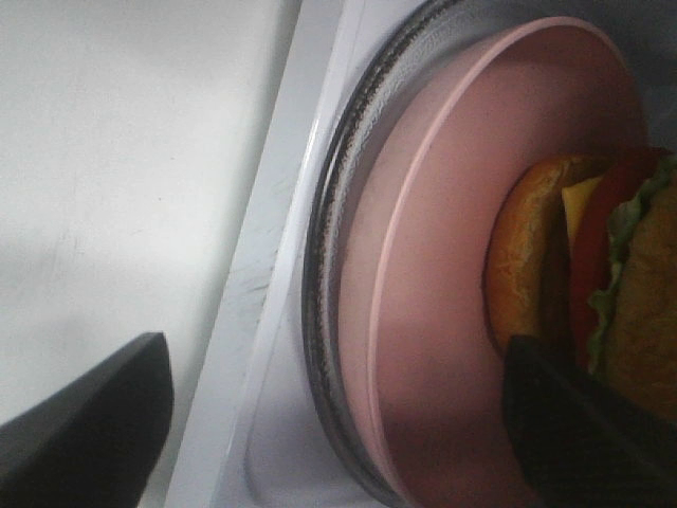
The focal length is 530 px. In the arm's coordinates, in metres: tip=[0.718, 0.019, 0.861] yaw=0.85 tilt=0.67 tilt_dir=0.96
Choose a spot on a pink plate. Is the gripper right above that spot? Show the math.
Pink plate: pixel (544, 89)
Going straight down, the gripper lands at: (157, 250)
Gap right in the image ~ 0.152 m
Gap up in the image ~ 0.060 m
Image right, in the arm's axes = (cos(yaw), sin(yaw)) = (cos(0.85), sin(0.85)) = (0.660, 0.751)
Image up, in the arm's axes = (-sin(yaw), cos(yaw)) = (-0.751, 0.660)
Move = gap right * image right + gap up * image up = 0.152 * (0.660, 0.751) + 0.060 * (-0.751, 0.660) = (0.055, 0.154) m
Goal = tip + move = (0.718, 0.019) + (0.055, 0.154) = (0.773, 0.173) m
Length of the move = sqrt(0.055**2 + 0.154**2) = 0.164 m
Lined up (within 0.02 m)? 0.164 >= 0.02, so no
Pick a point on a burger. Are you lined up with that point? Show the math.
Burger: pixel (582, 269)
Going straight down, the gripper lands at: (157, 250)
Gap right in the image ~ 0.118 m
Gap up in the image ~ -0.003 m
Image right, in the arm's axes = (cos(yaw), sin(yaw)) = (cos(0.85), sin(0.85)) = (0.660, 0.751)
Image up, in the arm's axes = (-sin(yaw), cos(yaw)) = (-0.751, 0.660)
Move = gap right * image right + gap up * image up = 0.118 * (0.660, 0.751) + (-0.003) * (-0.751, 0.660) = (0.080, 0.087) m
Goal = tip + move = (0.718, 0.019) + (0.080, 0.087) = (0.798, 0.106) m
Length of the move = sqrt(0.080**2 + 0.087**2) = 0.118 m
Lined up (within 0.02 m)? 0.118 >= 0.02, so no
